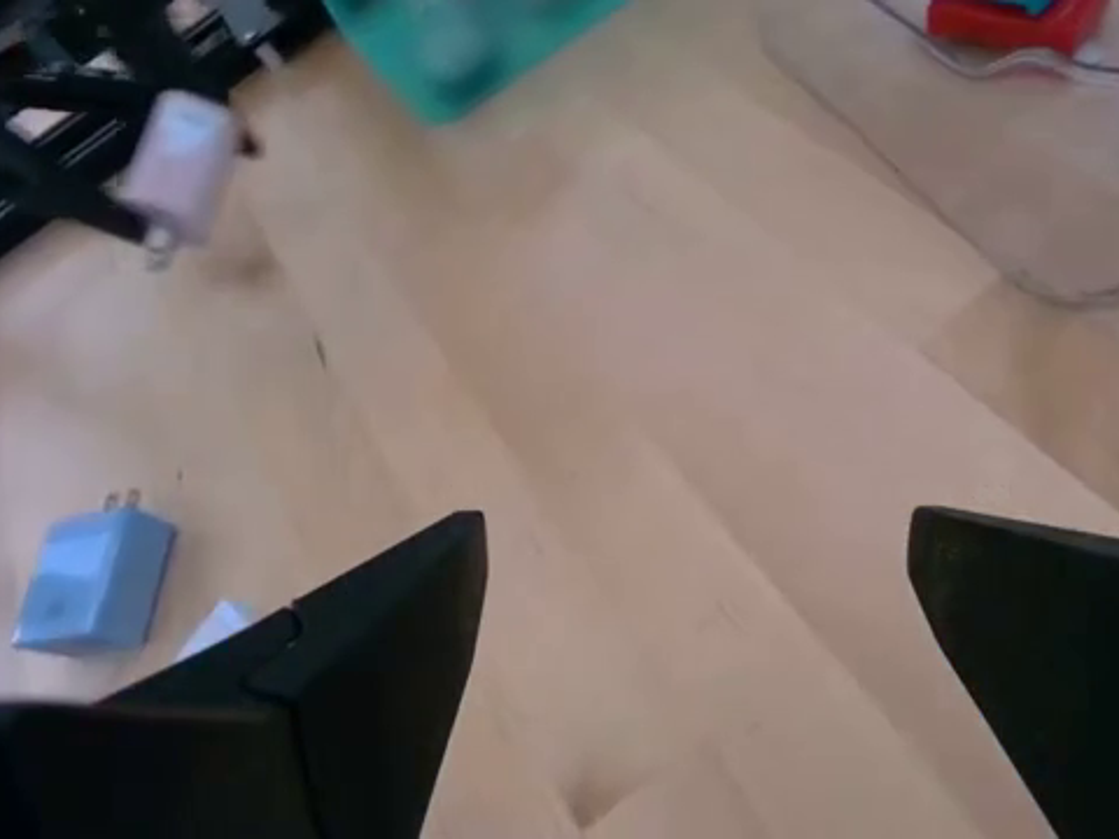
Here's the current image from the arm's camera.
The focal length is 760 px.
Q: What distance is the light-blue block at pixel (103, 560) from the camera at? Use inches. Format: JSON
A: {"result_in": 12.4}
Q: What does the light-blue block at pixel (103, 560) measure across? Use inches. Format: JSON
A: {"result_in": 2.0}
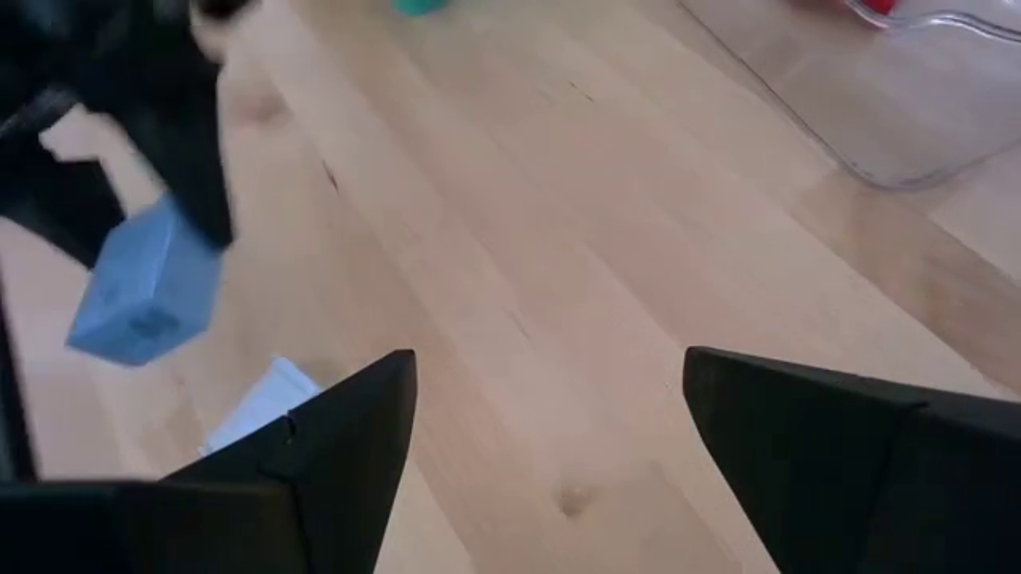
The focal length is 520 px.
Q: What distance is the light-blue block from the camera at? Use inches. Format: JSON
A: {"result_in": 7.8}
